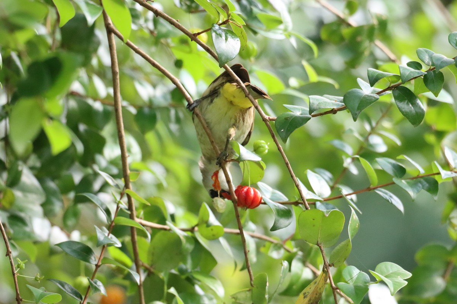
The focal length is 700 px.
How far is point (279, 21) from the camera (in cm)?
73.6
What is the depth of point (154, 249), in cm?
65.6
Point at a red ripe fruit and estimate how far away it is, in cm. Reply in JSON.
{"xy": [247, 197], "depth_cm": 62.9}
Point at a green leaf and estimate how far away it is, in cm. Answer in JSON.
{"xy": [24, 124], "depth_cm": 68.7}
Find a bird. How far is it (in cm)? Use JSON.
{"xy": [224, 124], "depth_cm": 77.8}
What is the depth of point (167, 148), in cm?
100.5
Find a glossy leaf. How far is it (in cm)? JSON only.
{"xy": [320, 226], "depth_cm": 56.2}
